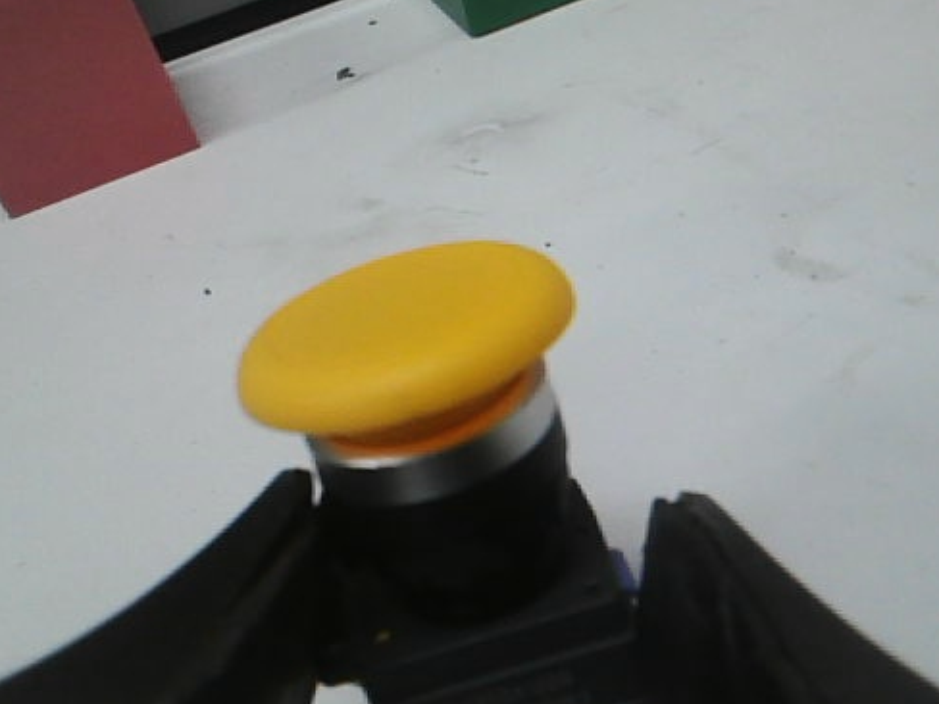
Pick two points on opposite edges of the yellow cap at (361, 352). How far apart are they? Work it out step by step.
Physical span ≈ 3.8 cm
Edge pixels: (240, 390), (569, 289)
Apparent span = √((569 − 240)² + (390 − 289)²) = 344 px
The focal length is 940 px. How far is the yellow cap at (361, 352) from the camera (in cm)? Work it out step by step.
Distance = focal length × physical span ÷ apparent span = 940 × 3.8 ÷ 344 = 10.4 cm
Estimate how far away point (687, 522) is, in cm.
10.3
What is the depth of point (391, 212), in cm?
25.2
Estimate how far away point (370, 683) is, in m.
0.107
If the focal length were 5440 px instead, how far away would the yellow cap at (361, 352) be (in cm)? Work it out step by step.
Distance = focal length × physical span ÷ apparent span = 5440 × 3.8 ÷ 344 = 60.1 cm
